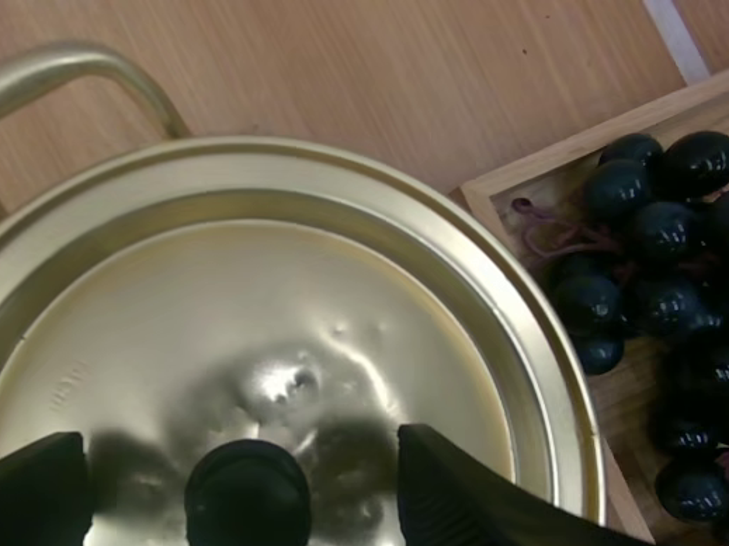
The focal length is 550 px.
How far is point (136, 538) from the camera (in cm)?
12.1
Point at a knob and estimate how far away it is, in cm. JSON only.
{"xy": [250, 513], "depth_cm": 10.0}
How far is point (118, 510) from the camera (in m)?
0.122
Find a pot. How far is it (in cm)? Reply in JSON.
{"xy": [45, 77], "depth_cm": 11.5}
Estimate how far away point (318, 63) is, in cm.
21.7
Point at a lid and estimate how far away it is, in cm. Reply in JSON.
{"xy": [270, 310], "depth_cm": 13.1}
